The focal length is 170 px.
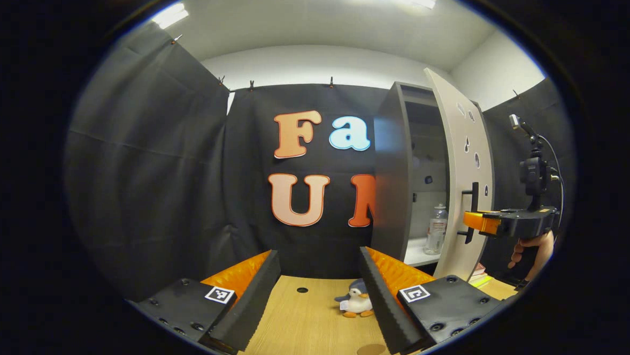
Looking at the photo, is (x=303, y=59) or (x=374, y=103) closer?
(x=374, y=103)

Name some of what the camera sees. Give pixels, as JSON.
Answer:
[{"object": "cabinet door", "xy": [460, 171]}]

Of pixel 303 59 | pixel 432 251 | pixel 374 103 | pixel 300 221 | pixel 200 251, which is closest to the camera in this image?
pixel 432 251

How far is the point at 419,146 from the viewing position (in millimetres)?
704

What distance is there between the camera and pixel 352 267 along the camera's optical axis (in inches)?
31.40

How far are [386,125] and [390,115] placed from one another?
5.2 cm

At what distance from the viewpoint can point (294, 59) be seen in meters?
1.535

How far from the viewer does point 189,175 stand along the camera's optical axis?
60.9cm

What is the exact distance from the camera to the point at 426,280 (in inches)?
2.87

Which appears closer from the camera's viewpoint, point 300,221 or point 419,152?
point 419,152

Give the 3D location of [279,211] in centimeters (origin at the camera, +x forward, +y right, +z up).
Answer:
(85.2, -17.9, -19.8)

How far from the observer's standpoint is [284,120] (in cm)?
92.5

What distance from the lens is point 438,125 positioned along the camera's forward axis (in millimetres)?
689

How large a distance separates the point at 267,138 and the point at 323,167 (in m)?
0.354

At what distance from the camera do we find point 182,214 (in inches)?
21.14

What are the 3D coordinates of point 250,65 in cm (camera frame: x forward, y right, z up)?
(152.4, -78.9, 149.9)

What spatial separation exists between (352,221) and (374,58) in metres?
2.068

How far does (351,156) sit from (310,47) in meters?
1.910
